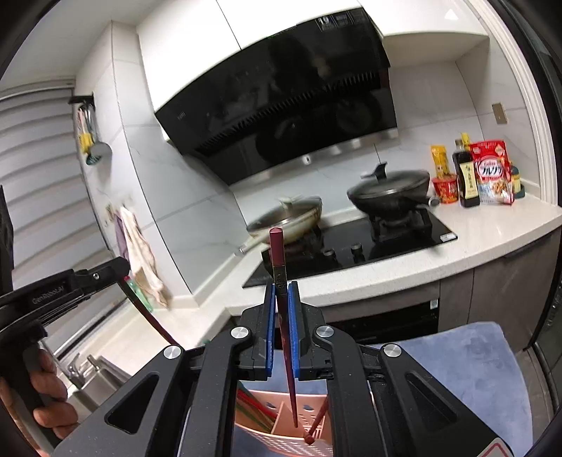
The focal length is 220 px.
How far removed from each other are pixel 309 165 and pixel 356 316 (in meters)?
0.742

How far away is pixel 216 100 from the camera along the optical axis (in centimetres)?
65.8

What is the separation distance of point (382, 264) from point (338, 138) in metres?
0.589

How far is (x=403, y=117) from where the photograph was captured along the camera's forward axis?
80.5 centimetres

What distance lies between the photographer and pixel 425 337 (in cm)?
35.4

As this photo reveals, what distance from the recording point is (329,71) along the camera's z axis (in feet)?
1.805

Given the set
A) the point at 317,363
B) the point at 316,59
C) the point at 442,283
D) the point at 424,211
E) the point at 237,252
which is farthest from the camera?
the point at 237,252

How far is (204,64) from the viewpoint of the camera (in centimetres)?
57.6

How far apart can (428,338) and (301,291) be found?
38.2 centimetres

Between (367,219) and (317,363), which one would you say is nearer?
(317,363)

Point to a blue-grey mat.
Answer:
(467, 373)

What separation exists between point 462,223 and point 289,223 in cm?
62.4

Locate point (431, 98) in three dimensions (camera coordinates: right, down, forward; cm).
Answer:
(72.8, -67.1, 71.4)

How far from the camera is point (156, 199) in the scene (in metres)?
0.701

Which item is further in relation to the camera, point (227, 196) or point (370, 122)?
point (227, 196)

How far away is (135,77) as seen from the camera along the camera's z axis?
0.608 metres

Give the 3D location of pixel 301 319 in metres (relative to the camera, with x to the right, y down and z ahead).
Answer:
(0.008, 0.035, 0.088)

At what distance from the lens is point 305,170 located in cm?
104.5
